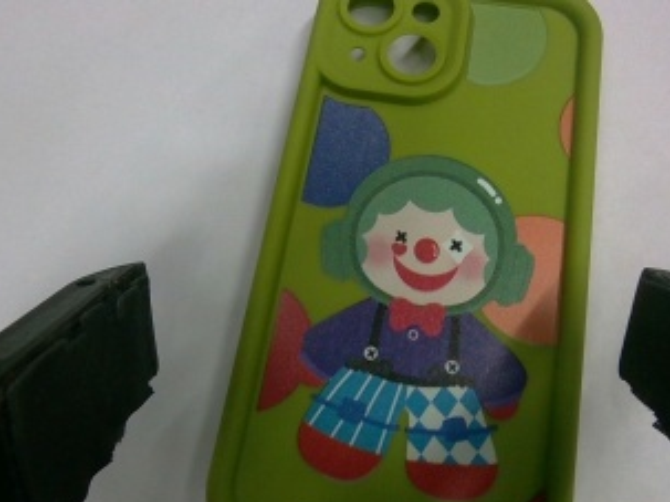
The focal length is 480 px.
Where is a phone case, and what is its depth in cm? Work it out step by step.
Location: (399, 425)
Edges: (262, 255), (587, 275)
Apparent span = sqrt((587 - 262)^2 + (275 - 255)^2) = 326 px
Physical span: about 7.5 cm
Distance from the camera = focal length * physical span / apparent span = 480 * 7.5 / 326 = 11.0 cm
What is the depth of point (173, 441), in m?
0.12
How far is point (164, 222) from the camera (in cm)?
12.9
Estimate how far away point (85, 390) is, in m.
0.07
